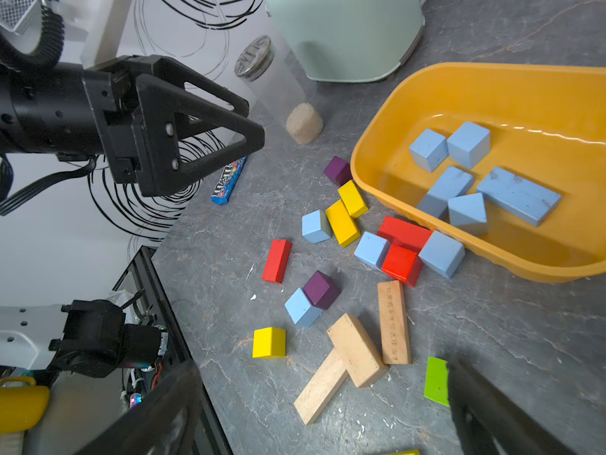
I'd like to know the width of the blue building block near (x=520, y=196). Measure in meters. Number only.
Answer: 0.033
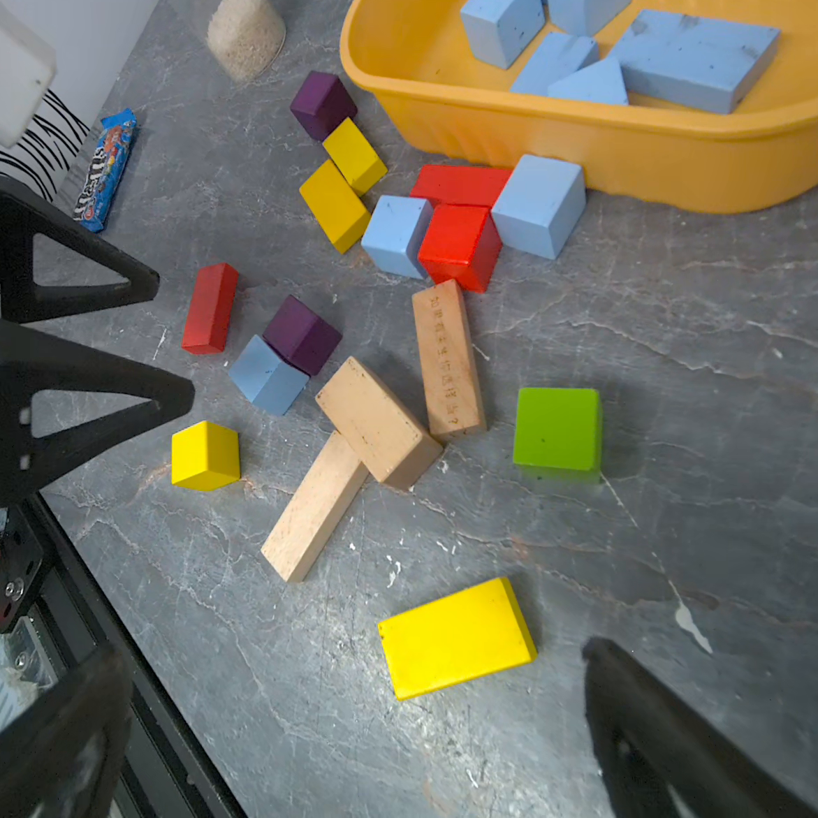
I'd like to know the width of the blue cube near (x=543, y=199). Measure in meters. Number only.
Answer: 0.037
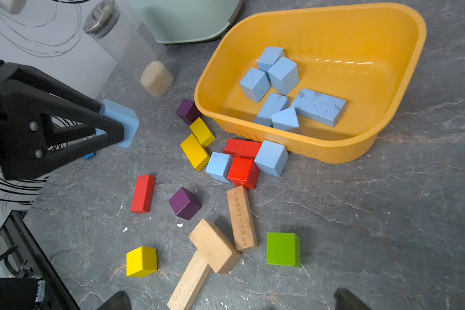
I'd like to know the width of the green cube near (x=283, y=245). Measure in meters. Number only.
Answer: 0.033
